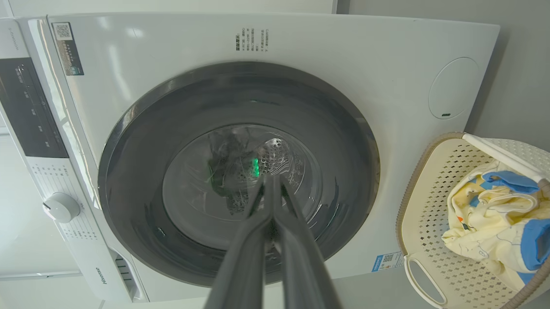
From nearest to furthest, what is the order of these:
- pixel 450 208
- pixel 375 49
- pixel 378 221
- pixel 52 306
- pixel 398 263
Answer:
pixel 375 49, pixel 450 208, pixel 378 221, pixel 398 263, pixel 52 306

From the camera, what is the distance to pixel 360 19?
0.36 m

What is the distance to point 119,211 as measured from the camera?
37.1cm

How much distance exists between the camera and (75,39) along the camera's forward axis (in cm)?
30.1

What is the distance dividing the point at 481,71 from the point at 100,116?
62.5cm

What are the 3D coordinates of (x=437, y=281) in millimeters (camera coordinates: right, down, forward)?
(305, 238, 437)

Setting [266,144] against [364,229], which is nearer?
[266,144]

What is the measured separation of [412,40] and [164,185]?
0.46m

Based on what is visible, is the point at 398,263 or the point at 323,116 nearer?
the point at 323,116

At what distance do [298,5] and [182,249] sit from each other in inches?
35.83

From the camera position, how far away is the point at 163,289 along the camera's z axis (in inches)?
20.04

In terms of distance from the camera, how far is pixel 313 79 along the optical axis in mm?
335

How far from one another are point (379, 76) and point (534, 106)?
0.845 ft

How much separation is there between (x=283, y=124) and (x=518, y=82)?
406 mm

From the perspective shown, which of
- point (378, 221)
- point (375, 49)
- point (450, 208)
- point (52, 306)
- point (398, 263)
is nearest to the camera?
point (375, 49)

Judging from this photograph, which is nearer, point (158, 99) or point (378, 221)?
point (158, 99)

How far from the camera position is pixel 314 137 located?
0.39 meters

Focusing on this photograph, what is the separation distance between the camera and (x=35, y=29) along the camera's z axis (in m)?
0.29

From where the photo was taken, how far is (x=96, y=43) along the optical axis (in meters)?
0.31

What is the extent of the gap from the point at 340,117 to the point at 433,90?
19.5 cm

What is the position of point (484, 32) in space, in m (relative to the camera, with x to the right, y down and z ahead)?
(0.341, -0.199, 0.411)

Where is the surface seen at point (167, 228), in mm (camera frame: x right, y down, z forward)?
(-202, 139, 432)

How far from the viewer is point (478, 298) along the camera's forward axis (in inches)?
15.67
